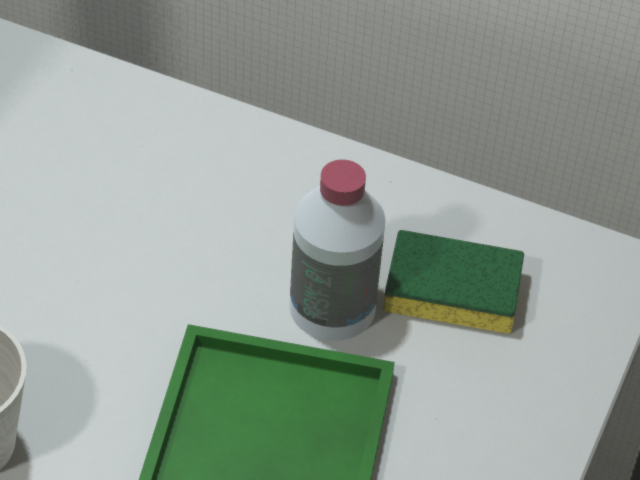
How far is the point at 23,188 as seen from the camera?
1314 millimetres

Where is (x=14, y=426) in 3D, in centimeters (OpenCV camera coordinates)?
(-19.6, 12.0, 112.3)

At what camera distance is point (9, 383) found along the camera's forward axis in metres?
1.142

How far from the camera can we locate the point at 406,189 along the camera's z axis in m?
1.333

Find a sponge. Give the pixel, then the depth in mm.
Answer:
(454, 281), 1240 mm

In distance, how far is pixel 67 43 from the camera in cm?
142.3

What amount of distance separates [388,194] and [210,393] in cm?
23.2

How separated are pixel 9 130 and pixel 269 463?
1.211 ft

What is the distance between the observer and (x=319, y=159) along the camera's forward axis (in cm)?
134.9

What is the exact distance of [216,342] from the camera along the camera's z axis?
1.213 meters

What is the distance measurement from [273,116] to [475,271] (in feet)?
0.758

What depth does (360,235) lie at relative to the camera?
116.2cm

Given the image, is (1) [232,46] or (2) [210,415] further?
(1) [232,46]

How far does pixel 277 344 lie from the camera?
47.60 inches

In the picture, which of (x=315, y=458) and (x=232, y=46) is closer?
(x=315, y=458)

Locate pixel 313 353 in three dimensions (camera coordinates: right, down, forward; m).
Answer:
(-0.004, 0.078, 1.205)

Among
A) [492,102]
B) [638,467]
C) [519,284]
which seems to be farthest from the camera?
[638,467]

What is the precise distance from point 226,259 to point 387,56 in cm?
31.8
